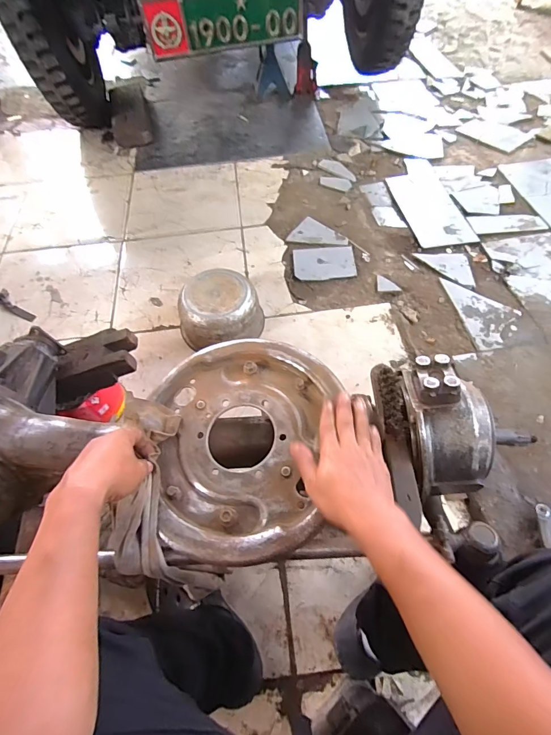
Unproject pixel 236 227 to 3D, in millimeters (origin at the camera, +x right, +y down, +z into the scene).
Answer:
(-133, -470, 1254)

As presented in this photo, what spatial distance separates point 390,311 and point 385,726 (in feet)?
2.847

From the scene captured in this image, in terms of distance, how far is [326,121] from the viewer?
5.113 ft

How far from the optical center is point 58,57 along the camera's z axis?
1293 millimetres

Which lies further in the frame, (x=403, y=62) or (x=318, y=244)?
(x=403, y=62)

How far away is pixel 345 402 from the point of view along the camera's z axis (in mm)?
483

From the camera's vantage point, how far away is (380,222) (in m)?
1.252

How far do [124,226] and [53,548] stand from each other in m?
1.228

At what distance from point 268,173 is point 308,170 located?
0.154 metres

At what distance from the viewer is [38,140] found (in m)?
1.626

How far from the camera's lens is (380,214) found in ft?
4.196

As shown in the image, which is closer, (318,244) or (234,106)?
(318,244)

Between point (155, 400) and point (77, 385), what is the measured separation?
317 mm

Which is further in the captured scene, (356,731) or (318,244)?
(318,244)

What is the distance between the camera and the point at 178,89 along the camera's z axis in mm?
1808

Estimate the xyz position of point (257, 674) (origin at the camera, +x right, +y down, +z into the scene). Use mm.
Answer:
(-29, 500, 608)

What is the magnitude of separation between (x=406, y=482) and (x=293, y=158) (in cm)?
137.8

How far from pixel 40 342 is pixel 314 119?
1446 millimetres

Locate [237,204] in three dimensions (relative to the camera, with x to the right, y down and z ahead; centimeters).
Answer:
(-13.2, -57.2, 131.0)

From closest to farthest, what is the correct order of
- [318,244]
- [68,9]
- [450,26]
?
[318,244] < [68,9] < [450,26]

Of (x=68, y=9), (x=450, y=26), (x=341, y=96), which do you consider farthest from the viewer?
(x=450, y=26)

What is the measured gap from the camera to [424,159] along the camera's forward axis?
56.03 inches

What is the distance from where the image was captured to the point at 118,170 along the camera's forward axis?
145.2 cm
